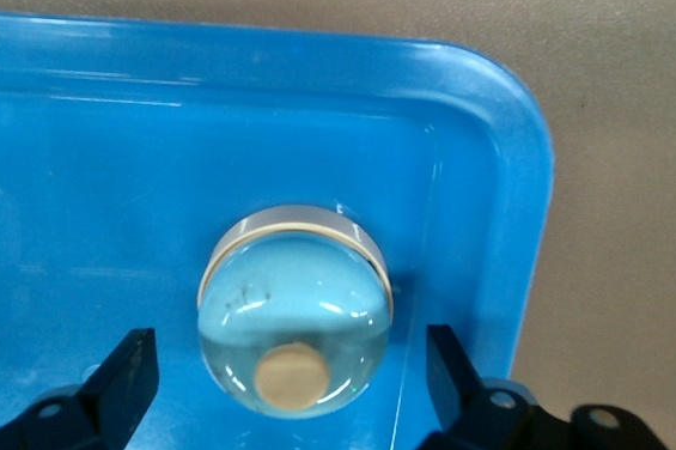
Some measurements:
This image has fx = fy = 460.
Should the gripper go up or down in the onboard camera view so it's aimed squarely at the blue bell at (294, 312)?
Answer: up
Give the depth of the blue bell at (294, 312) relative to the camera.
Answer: around 12.5 centimeters
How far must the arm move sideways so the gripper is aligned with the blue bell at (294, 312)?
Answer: right by 0.3 centimeters
